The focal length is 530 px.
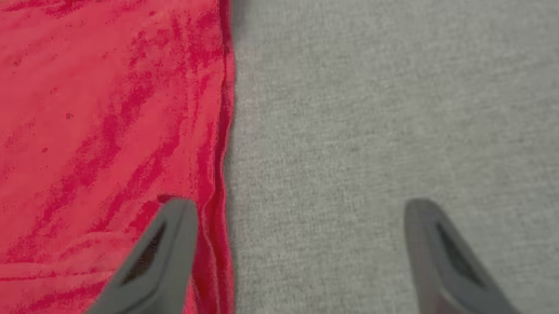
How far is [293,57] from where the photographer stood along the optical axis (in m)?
0.222

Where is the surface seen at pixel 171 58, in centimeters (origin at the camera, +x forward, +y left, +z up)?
(22.5, 4.5, 4.1)

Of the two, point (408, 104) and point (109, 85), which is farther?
point (109, 85)

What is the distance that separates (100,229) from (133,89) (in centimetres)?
6.3

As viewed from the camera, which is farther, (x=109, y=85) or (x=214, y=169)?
(x=109, y=85)

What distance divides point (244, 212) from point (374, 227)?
4.4cm

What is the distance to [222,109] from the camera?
8.23 inches

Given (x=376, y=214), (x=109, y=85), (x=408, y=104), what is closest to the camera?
(x=376, y=214)

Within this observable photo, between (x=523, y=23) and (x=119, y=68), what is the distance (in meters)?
0.165

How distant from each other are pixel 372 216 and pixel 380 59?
0.235 feet

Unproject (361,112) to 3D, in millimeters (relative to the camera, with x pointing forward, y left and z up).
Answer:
(196, -31, 16)

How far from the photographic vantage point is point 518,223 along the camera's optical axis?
160 mm

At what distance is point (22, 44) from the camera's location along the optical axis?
27.1 cm

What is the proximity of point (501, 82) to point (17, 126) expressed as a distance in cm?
19.8

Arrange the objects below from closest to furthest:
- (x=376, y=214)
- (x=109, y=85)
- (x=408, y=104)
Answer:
(x=376, y=214) → (x=408, y=104) → (x=109, y=85)

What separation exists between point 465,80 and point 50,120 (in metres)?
0.171

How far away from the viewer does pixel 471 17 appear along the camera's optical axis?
0.216 meters

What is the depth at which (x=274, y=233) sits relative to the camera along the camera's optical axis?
0.569 feet

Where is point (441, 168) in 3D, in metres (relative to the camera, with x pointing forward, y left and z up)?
(0.175, -0.054, -0.004)

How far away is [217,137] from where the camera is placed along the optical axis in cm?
19.5

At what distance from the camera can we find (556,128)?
176 mm

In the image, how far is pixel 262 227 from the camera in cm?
17.6
